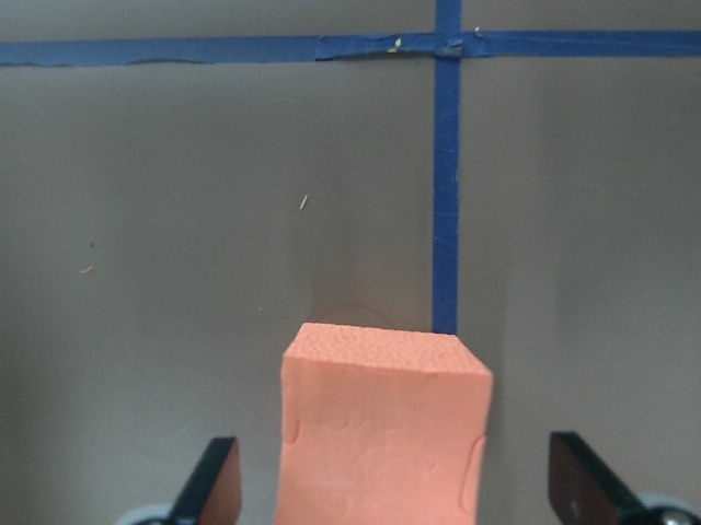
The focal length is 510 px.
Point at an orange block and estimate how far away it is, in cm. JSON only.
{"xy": [386, 407], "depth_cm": 14.3}
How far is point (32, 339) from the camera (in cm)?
20.2
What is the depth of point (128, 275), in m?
0.200
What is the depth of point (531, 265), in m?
0.199
